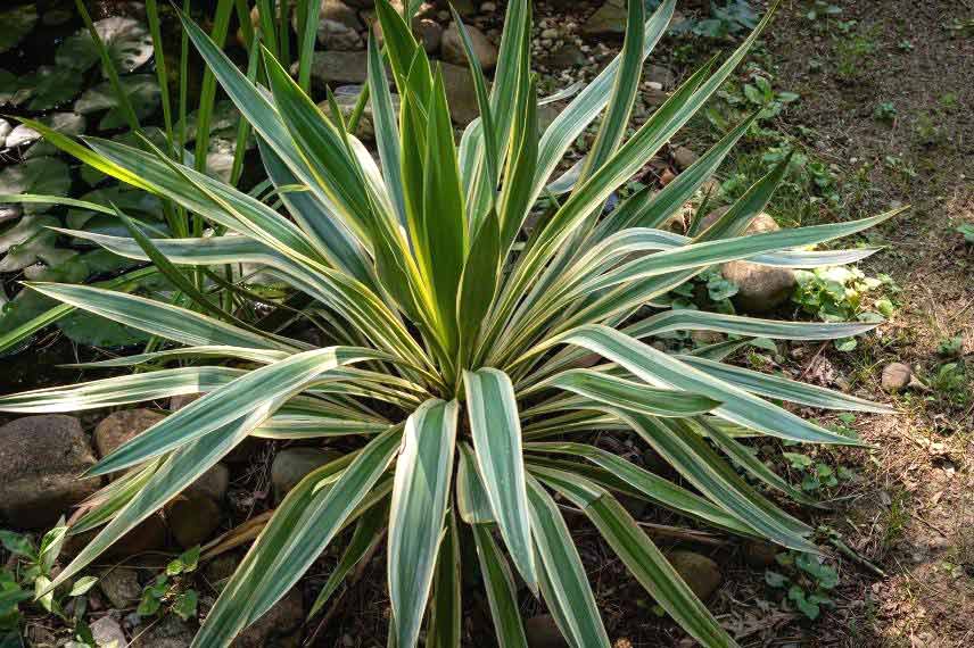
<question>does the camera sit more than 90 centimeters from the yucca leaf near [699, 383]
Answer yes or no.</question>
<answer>Yes.</answer>
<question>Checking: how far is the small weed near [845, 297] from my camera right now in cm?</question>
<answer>187 centimeters.</answer>
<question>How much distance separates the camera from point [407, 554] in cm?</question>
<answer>124 centimeters.</answer>
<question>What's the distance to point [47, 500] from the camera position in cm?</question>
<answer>157 centimeters.</answer>
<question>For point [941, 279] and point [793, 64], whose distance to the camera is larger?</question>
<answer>Point [793, 64].</answer>
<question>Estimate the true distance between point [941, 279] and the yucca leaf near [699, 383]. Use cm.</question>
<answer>88 centimeters.</answer>
